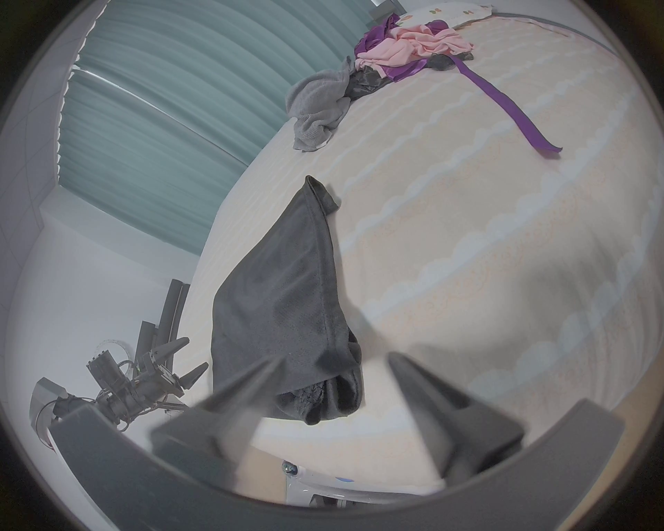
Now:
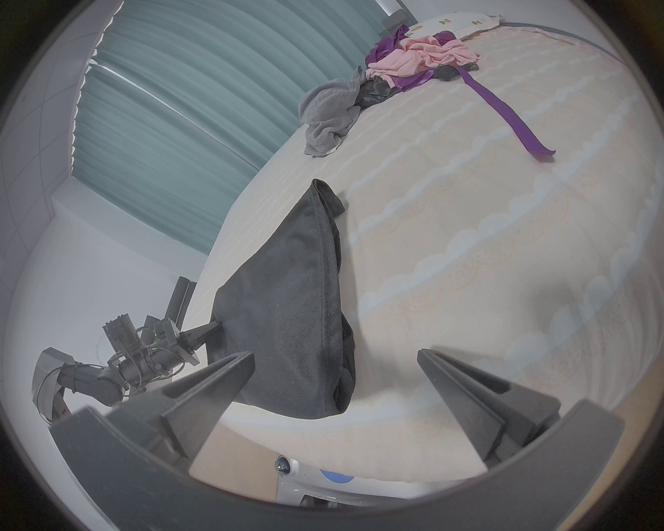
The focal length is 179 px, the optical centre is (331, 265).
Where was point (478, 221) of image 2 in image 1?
[485, 222]
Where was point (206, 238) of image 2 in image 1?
[197, 239]
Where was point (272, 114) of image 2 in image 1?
[259, 109]
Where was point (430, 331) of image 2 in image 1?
[438, 341]
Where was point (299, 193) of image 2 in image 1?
[291, 190]
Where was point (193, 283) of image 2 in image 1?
[186, 285]
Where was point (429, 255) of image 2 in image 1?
[434, 259]
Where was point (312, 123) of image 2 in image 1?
[301, 116]
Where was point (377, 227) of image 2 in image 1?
[376, 228]
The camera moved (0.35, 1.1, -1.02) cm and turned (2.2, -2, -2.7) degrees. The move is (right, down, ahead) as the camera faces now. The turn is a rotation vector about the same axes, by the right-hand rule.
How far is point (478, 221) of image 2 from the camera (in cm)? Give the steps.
Match in image 1: (485, 222)
Lens distortion: too large to triangulate
Estimated depth ≈ 10.3 cm
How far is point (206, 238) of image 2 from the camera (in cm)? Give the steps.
Match in image 1: (197, 239)
Lens distortion: too large to triangulate
Estimated depth ≈ 213.5 cm
